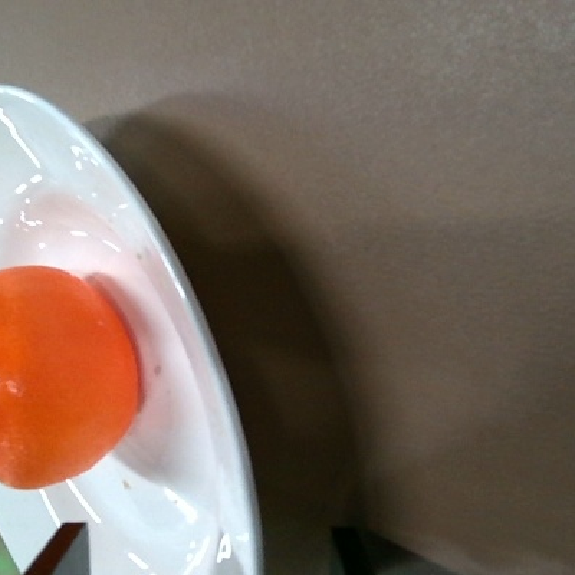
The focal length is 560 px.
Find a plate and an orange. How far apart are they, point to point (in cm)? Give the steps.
Plate: at (74, 186), depth ~ 18.1 cm
Orange: at (32, 377), depth ~ 16.7 cm
Difference across the image ~ 6.2 cm
Depth difference = 18.1 - 16.7 = 1.4 cm
Straight-line distance = sqrt(difference across the image**2 + depth difference**2) = sqrt(6.2**2 + 1.4**2) = 6.4 cm
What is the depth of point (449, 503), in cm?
12.8
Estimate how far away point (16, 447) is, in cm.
17.2
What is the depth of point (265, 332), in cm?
15.6
